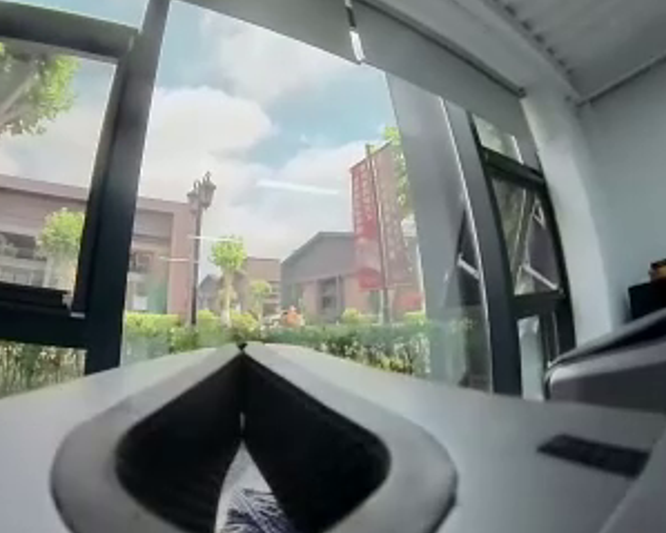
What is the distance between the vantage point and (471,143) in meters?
1.741

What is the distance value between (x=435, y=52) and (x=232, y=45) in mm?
1268

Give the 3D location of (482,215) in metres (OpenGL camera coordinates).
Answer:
(0.766, 0.234, -1.733)

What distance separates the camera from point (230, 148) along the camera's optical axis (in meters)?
0.901

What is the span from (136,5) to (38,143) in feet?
1.928

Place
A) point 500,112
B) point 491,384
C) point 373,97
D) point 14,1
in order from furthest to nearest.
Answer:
point 500,112
point 491,384
point 373,97
point 14,1

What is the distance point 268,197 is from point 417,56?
1.194m

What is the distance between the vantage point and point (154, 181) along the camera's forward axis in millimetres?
764

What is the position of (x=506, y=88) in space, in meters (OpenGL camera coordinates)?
(1.346, 1.209, -2.242)

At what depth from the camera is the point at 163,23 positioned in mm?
763

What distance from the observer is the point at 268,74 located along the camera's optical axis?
99.5 cm

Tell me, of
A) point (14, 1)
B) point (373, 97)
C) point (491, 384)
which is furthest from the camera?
point (491, 384)

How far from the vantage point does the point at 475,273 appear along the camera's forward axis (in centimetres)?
174.7

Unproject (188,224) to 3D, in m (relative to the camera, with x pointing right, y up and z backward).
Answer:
(-0.376, 0.102, -0.825)

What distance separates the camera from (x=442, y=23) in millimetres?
1631

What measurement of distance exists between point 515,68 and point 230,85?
2202 millimetres

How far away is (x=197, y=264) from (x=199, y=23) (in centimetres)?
79.7

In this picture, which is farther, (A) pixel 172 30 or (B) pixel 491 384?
(B) pixel 491 384

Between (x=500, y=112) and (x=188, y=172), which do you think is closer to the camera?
(x=188, y=172)

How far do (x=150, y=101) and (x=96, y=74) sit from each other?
22.2cm

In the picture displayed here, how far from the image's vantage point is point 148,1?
73.6cm

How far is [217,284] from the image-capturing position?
88.0 centimetres

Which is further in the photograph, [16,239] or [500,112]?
[500,112]
